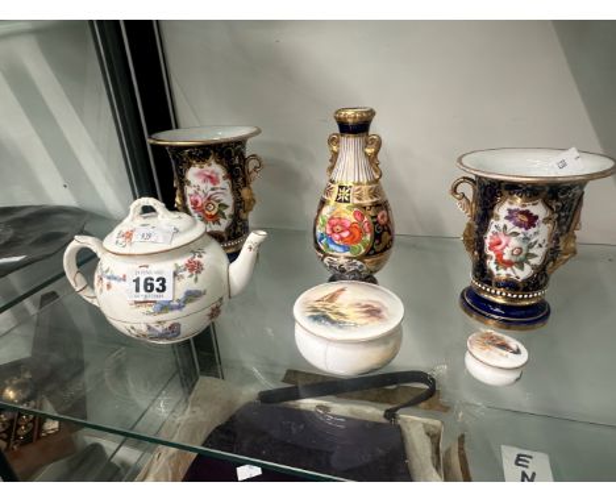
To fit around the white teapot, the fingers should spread 16.9 centimeters.
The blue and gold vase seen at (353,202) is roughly 7.1 centimeters across.
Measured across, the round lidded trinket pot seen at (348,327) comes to 9.3 centimeters.
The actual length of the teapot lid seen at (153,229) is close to 9.0 centimeters.
